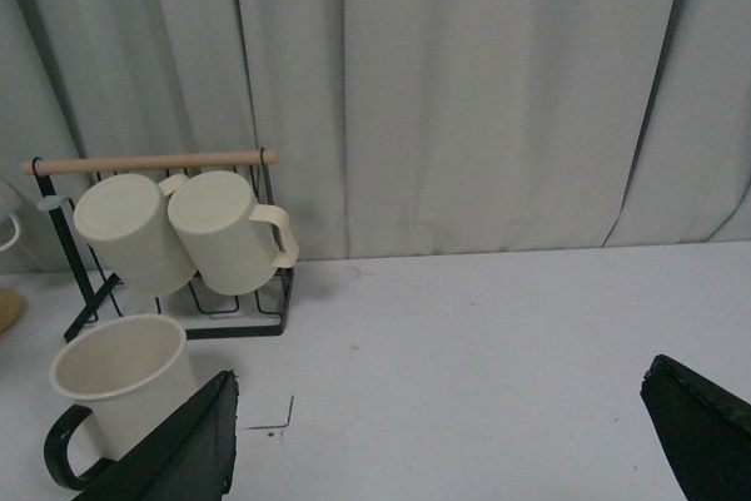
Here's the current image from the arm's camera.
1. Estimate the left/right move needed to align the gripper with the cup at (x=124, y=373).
22.4 centimetres to the left
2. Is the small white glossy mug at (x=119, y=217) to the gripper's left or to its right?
left
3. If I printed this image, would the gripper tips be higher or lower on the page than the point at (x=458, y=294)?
lower
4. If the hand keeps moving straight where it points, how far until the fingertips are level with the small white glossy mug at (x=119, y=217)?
30.6 centimetres
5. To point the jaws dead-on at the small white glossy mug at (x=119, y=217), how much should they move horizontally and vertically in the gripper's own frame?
23.0 centimetres to the left and 10.8 centimetres down
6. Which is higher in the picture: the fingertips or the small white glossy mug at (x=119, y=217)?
the small white glossy mug at (x=119, y=217)
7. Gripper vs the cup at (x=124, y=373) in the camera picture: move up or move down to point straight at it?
down
